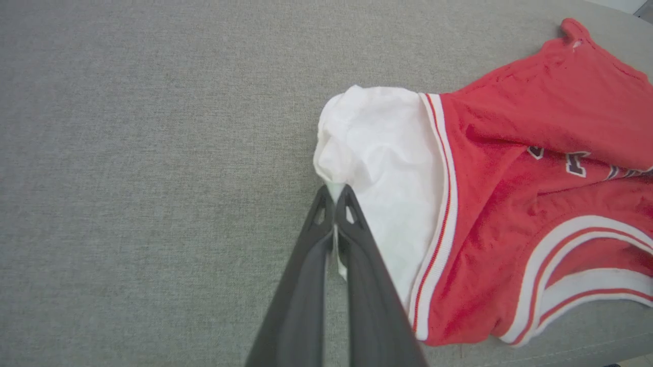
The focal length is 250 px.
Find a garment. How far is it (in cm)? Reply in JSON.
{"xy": [536, 247], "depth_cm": 16.0}
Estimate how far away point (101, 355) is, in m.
0.120
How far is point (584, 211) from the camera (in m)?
0.175
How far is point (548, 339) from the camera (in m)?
0.149
